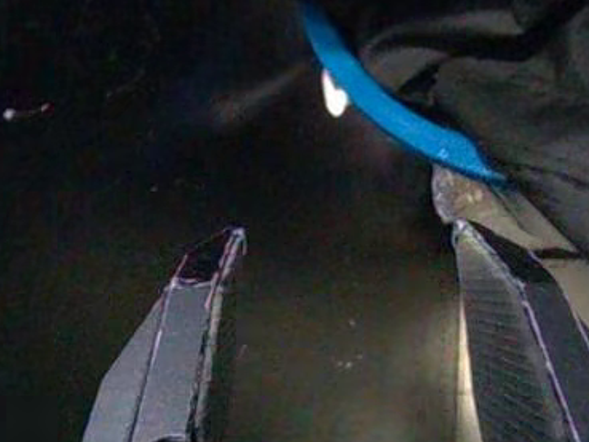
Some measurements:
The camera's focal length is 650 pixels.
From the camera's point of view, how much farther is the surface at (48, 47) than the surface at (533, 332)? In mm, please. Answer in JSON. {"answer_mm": 113}
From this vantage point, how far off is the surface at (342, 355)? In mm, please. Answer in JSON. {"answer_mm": 425}
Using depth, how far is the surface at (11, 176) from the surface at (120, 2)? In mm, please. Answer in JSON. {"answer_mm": 83}
